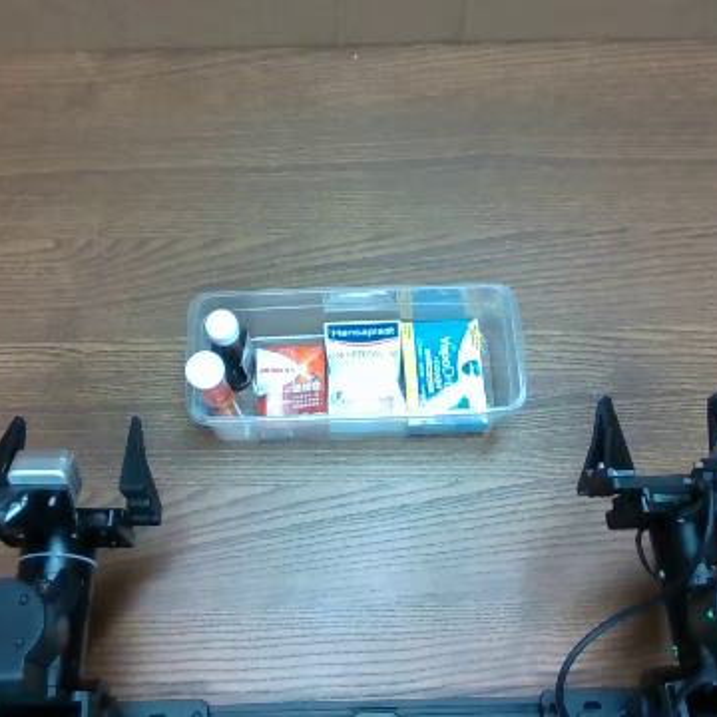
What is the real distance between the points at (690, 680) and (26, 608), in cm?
46.2
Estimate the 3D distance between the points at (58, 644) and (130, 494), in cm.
12.4
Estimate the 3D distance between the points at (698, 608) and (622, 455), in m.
0.124
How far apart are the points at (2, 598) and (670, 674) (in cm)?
49.8
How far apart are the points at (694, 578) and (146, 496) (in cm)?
41.6
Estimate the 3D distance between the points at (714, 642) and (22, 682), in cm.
45.7
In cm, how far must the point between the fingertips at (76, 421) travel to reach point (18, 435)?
4.9
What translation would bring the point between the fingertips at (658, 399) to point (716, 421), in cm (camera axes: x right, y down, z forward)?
4.9, 1.8, 0.3
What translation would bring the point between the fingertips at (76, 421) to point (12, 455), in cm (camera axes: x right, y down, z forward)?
-5.2, 2.8, -0.4
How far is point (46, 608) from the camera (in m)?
0.596
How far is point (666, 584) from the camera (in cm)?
68.5
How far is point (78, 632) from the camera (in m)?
0.672
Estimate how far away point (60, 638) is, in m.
0.626
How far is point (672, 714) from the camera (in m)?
0.642
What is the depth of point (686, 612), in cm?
66.5
